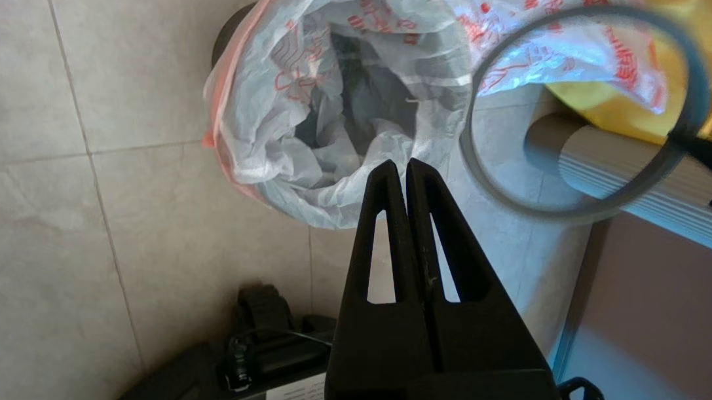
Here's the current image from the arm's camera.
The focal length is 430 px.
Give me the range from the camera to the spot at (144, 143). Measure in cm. 59.5 cm, roughly.
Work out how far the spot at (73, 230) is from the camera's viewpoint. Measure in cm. The spot at (73, 230) sits about 60.1 cm away.
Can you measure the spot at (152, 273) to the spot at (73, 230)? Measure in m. About 0.127 m, straight-line.
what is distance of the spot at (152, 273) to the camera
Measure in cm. Its depth is about 67.3 cm.
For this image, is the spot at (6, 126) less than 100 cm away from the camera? Yes.
